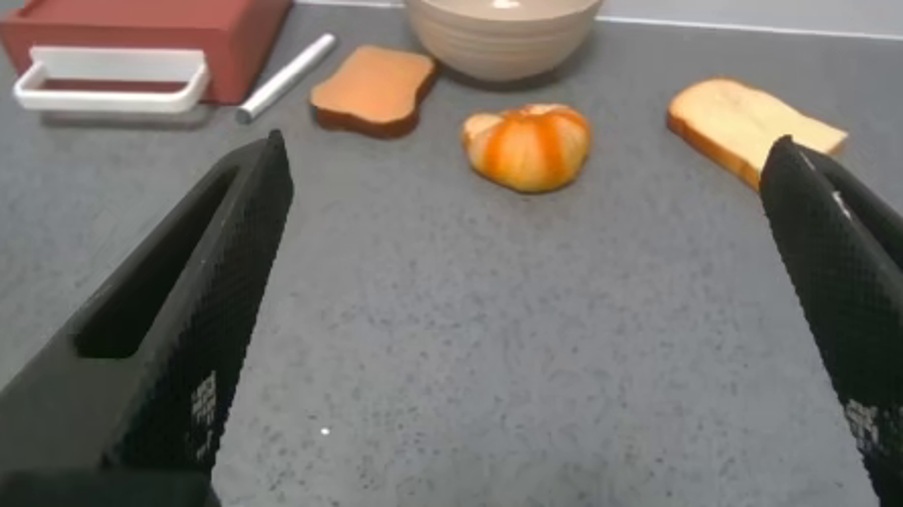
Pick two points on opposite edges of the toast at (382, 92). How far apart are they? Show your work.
Physical size ≈ 9.1 cm
Edges: (322, 83), (420, 99)
Size in the image = √((420 − 322)² + (99 − 83)²) = 99 px
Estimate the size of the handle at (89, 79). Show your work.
Physical size ≈ 15.7 cm
Edges: (19, 78), (208, 82)
Size in the image = √((208 − 19)² + (82 − 78)²) = 189 px
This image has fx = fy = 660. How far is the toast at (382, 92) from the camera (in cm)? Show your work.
Depth = focal length × physical size ÷ size in the image = 660 × 9.1 ÷ 99 = 60.7 cm
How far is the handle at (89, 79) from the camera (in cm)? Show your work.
Depth = focal length × physical size ÷ size in the image = 660 × 15.7 ÷ 189 = 54.8 cm
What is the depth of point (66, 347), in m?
0.076
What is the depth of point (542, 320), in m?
0.436
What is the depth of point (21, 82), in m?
0.542
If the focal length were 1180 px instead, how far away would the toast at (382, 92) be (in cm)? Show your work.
Depth = focal length × physical size ÷ size in the image = 1180 × 9.1 ÷ 99 = 108.5 cm
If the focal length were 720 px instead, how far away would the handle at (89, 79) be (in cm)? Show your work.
Depth = focal length × physical size ÷ size in the image = 720 × 15.7 ÷ 189 = 59.8 cm
